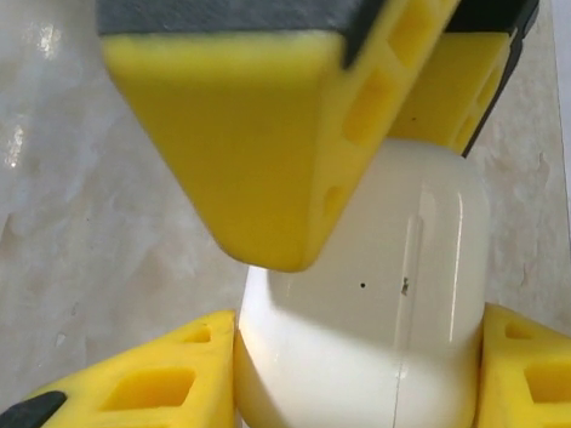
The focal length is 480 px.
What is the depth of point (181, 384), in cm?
7.1
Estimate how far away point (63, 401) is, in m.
0.061
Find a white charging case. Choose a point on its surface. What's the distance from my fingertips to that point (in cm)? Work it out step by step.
Where the fingertips would meet: at (342, 340), depth ≈ 9.3 cm
White charging case: at (357, 349), depth ≈ 7.7 cm
Forward = object depth - fingertip depth = 7.7 - 9.3 = -1.6 cm
Right of the fingertips ≈ 0.2 cm
Down from the fingertips ≈ -0.5 cm
Distance = sqrt(forward^2 + right^2 + down^2) = sqrt((-1.6)^2 + 0.2^2 + (-0.5)^2) = 1.7 cm
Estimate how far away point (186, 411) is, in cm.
5.9
